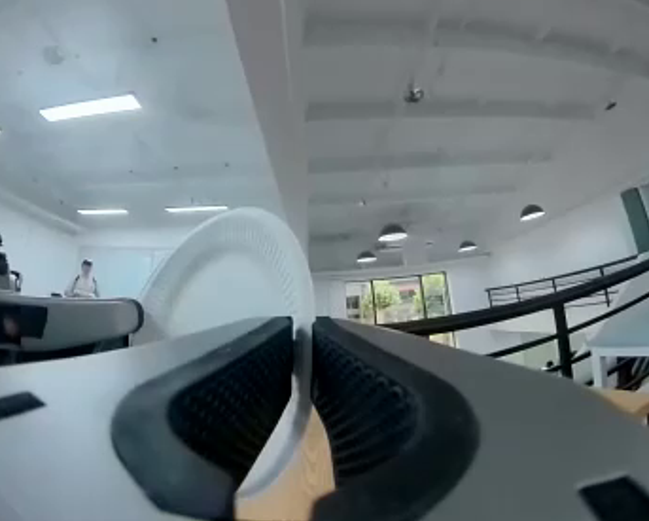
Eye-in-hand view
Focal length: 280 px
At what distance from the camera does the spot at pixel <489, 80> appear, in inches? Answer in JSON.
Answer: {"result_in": 127.6}
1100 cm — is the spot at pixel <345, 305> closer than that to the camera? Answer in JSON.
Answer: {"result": true}
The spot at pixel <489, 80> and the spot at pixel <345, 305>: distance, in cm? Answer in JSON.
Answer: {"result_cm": 675.5}
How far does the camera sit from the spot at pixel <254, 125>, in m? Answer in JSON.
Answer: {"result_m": 3.963}
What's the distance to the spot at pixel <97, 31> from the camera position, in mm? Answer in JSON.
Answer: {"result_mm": 1821}
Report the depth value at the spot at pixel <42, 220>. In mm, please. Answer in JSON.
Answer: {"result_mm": 4863}
